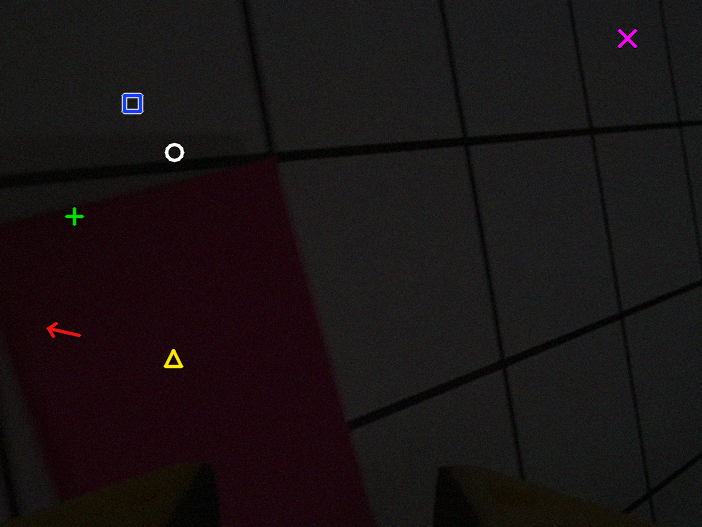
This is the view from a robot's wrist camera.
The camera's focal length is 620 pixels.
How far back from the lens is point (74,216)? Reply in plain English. Its depth is about 17 cm.
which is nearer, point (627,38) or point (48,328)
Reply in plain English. Point (48,328) is in front.
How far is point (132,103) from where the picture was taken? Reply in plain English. Depth: 19 cm.
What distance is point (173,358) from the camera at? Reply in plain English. 18 cm or so.
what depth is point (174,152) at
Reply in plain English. Its depth is about 19 cm.
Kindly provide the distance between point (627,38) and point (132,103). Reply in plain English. Around 30 cm, point to point.
